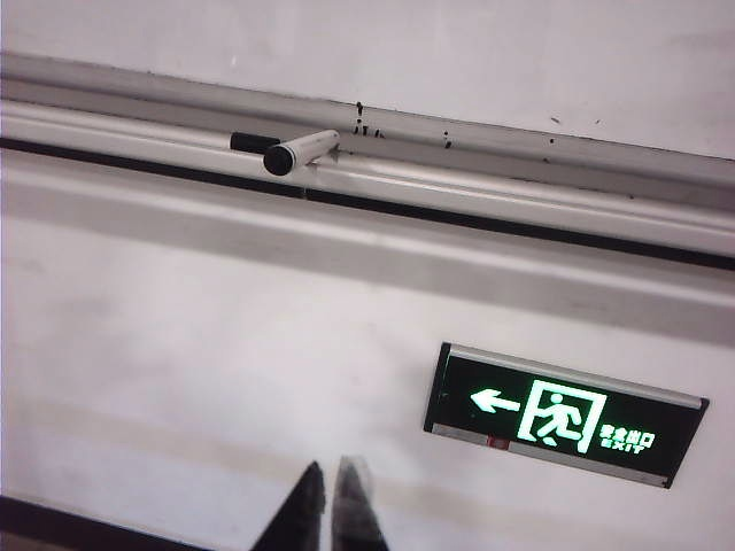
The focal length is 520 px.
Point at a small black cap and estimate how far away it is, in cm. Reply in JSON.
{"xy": [277, 160], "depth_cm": 27.0}
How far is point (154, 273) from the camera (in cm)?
45.0
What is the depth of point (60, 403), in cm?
52.4
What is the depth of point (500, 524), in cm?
50.7
